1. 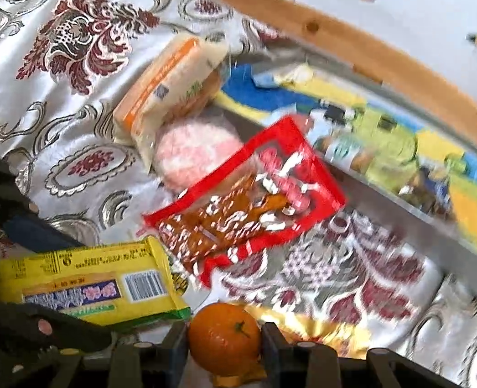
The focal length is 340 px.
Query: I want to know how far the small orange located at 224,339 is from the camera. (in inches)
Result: 5.2 in
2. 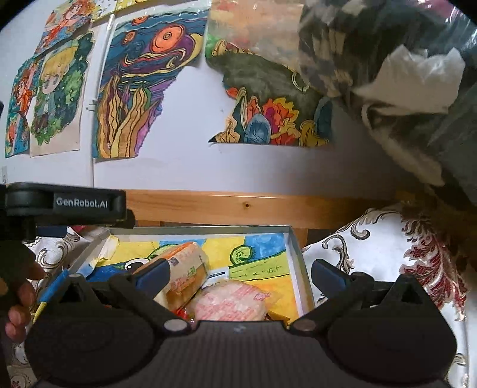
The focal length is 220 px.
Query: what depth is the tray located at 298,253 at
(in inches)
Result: 11.6 in
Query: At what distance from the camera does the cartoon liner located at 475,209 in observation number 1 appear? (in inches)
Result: 12.2 in
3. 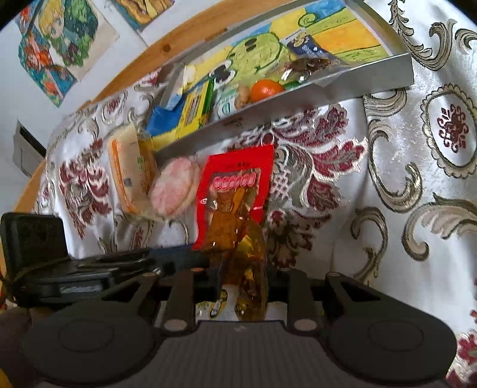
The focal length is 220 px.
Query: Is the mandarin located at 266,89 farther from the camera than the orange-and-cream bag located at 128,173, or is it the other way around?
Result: the orange-and-cream bag
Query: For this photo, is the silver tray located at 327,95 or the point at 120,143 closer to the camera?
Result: the silver tray located at 327,95
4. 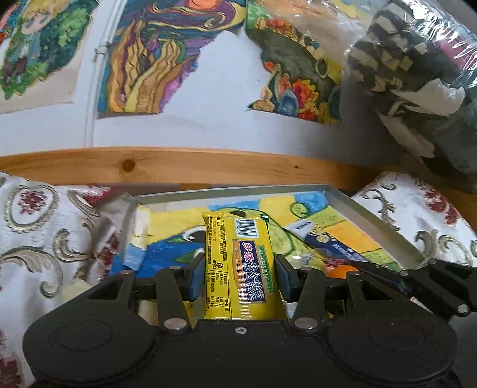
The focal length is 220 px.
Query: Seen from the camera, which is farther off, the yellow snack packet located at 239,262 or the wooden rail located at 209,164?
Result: the wooden rail
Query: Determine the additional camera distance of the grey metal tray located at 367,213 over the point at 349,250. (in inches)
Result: 2.7 in
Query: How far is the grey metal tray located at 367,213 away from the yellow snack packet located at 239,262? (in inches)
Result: 10.8 in
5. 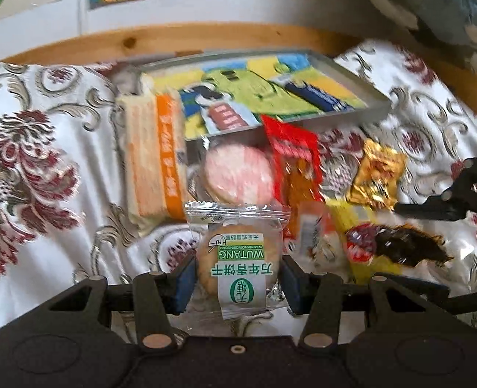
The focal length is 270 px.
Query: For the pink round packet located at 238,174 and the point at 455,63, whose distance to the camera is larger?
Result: the point at 455,63
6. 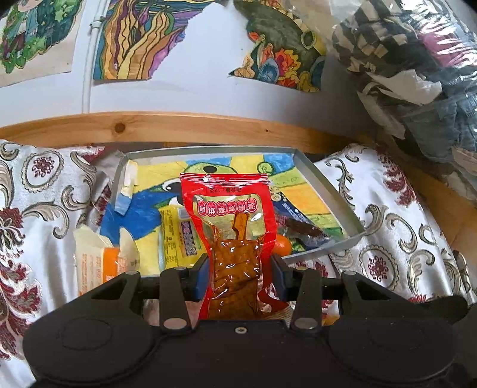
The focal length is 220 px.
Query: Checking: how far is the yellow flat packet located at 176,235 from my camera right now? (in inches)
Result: 10.0 in
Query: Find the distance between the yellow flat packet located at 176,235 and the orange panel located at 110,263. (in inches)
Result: 4.3 in
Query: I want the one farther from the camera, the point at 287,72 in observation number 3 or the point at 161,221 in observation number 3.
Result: the point at 161,221 in observation number 3
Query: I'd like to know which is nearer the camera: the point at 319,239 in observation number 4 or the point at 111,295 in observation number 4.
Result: the point at 111,295 in observation number 4
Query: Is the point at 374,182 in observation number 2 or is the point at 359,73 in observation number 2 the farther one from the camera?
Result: the point at 374,182 in observation number 2
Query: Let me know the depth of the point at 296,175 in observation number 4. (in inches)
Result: 15.7 in
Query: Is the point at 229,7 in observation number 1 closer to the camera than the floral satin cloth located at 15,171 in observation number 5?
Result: no
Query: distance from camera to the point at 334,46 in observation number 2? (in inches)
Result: 6.2 in
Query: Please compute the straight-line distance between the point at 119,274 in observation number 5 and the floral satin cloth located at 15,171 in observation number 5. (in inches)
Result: 5.3 in
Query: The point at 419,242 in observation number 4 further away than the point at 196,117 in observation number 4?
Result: no
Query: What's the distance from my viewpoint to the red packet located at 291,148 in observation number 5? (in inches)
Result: 11.1 in
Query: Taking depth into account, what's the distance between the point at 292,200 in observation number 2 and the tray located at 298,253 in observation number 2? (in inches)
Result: 3.9 in
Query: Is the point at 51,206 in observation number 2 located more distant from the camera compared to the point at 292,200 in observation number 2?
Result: no
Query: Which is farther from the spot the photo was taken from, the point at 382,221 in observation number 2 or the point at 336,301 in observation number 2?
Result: the point at 382,221 in observation number 2
